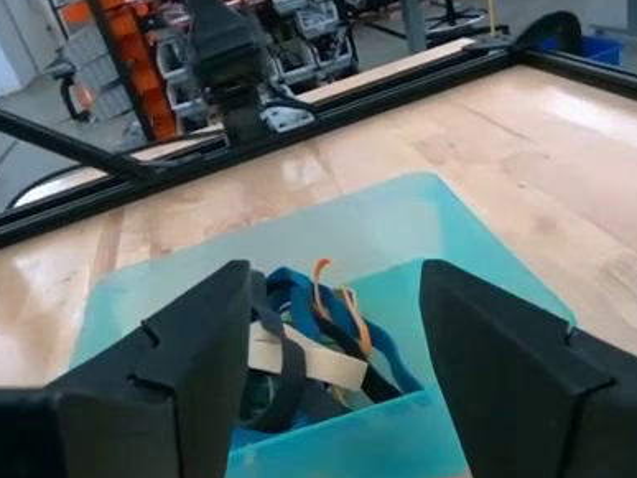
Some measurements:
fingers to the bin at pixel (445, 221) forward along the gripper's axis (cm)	24.3
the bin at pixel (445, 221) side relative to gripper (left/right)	right
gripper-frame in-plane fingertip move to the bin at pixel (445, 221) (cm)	right by 10.2, then down by 9.5
